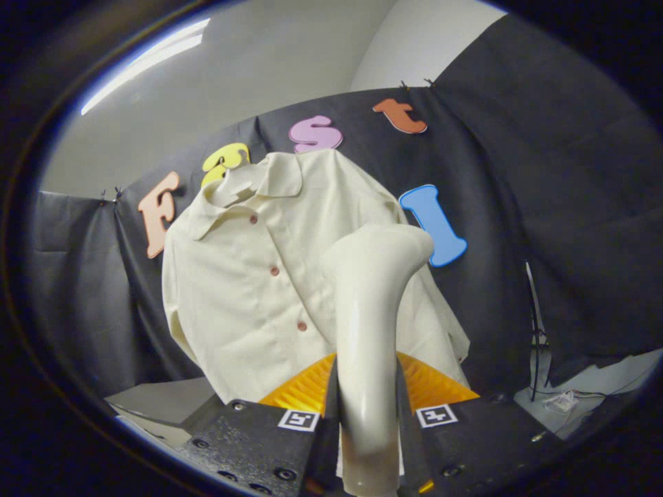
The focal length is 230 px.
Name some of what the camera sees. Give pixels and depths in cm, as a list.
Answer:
- cream plastic garment steamer (371,310): 11.7 cm
- hanging cream button-front shirt (245,290): 31.3 cm

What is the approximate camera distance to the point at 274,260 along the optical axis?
322 mm

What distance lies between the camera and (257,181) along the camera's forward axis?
37.1 centimetres

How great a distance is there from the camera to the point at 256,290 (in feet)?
1.024

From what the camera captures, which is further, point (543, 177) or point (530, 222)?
point (530, 222)

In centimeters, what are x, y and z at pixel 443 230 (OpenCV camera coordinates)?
(35.7, -6.9, 66.6)

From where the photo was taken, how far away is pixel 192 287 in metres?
0.316

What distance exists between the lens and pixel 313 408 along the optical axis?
0.235ft

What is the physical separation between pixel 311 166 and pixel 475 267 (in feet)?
2.005

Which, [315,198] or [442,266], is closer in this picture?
[315,198]

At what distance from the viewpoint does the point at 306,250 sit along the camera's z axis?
0.333m

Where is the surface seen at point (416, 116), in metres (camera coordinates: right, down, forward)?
(0.360, -0.713, 0.823)

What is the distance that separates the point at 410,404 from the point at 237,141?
3.328ft

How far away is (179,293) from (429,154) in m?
0.929

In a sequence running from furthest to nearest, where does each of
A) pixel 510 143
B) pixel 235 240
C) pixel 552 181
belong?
pixel 510 143 → pixel 552 181 → pixel 235 240

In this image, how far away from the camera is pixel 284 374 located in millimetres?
274

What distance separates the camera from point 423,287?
1.028ft

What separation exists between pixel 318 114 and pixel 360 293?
3.281ft
